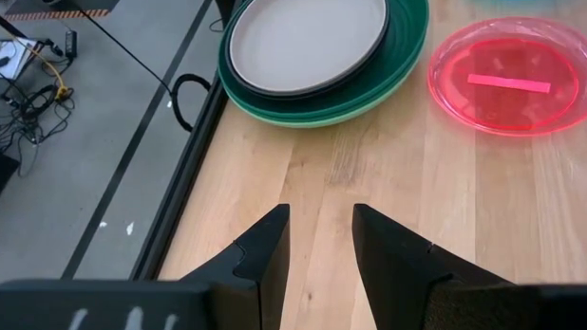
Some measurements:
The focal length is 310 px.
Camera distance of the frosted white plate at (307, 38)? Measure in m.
0.373 meters.
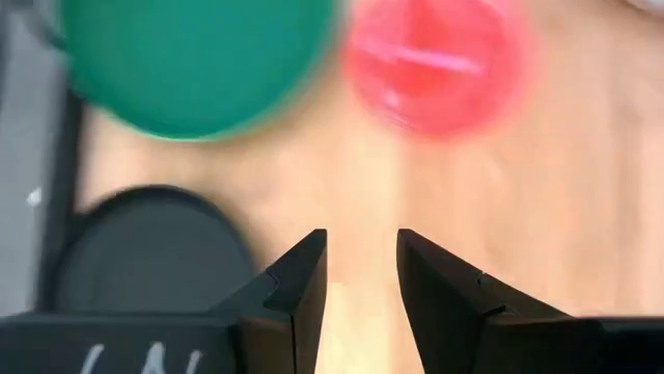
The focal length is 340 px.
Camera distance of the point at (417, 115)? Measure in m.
0.302 meters.
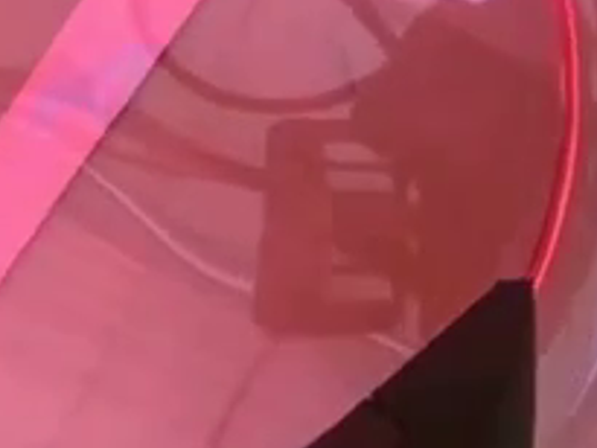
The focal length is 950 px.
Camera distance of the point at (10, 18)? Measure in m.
0.128 meters.
